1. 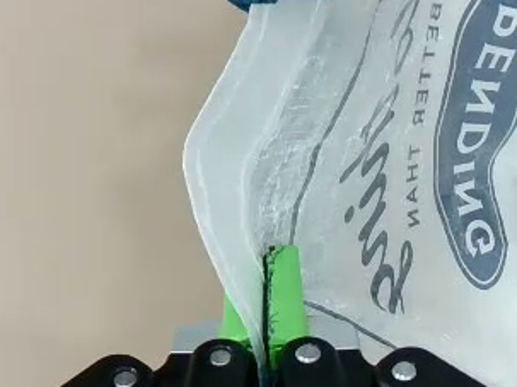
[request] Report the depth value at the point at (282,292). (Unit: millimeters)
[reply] I'd estimate 131 mm.
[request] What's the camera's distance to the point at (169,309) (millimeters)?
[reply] I'd estimate 398 mm.
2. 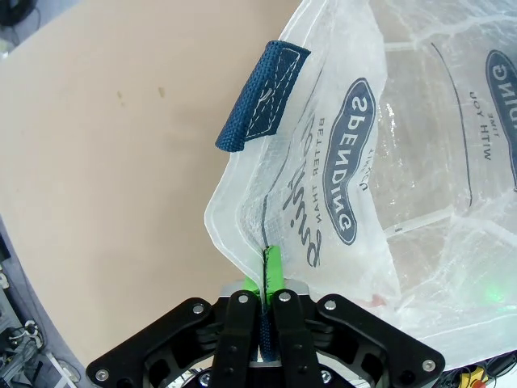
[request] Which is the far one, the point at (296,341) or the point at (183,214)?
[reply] The point at (183,214), I'd say.
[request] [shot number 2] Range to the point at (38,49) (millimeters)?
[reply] About 307 mm from the camera.
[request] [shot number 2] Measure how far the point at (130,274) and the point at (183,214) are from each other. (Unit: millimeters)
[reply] I get 125 mm.
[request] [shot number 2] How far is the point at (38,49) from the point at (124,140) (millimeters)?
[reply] Around 222 mm.
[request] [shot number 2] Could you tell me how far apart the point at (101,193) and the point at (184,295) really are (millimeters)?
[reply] They're about 179 mm apart.
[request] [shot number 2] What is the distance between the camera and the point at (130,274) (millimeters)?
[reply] Depth: 377 mm.
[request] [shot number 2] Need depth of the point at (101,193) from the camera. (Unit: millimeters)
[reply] About 353 mm.
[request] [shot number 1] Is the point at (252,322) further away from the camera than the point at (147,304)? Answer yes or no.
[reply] no
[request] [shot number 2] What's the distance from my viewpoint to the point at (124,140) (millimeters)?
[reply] Looks like 338 mm.
